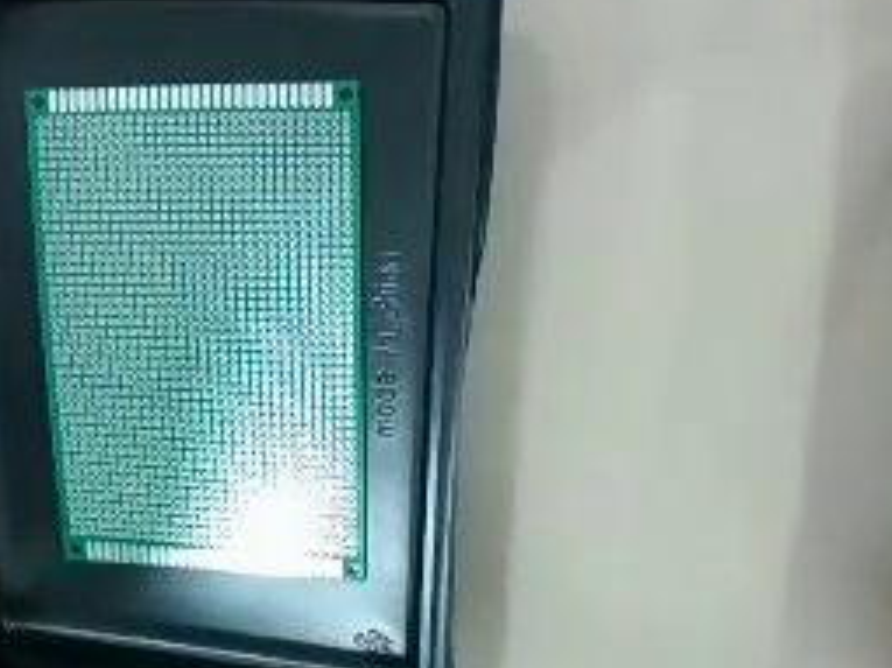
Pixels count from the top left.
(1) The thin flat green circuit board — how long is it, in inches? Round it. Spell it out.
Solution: five inches
